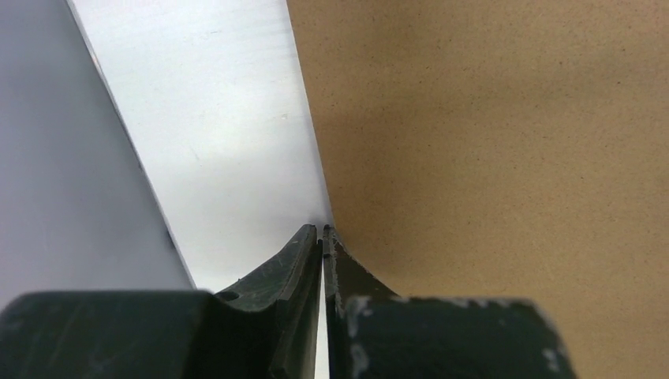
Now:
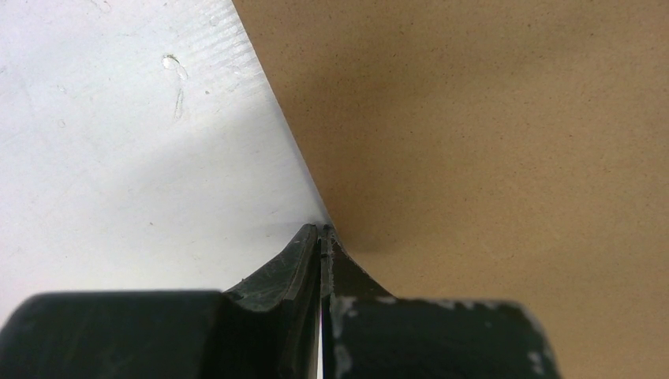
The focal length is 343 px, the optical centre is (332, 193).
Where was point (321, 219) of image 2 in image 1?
moved
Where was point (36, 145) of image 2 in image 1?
out of view
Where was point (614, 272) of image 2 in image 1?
out of view
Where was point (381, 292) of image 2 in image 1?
on the gripper
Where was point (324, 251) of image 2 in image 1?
on the gripper
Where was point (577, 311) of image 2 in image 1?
out of view
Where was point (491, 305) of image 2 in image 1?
on the gripper
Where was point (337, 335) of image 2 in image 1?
on the gripper
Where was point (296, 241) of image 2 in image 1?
on the gripper
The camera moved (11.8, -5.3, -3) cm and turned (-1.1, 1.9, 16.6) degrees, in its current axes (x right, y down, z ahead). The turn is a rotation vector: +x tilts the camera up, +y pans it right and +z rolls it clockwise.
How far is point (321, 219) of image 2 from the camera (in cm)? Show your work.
Same point in image 1: it moved, so can't triangulate
Depth ≈ 14.5 cm
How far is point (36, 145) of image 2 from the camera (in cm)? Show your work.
Same point in image 1: out of view, so can't triangulate
Depth ≈ 13.3 cm
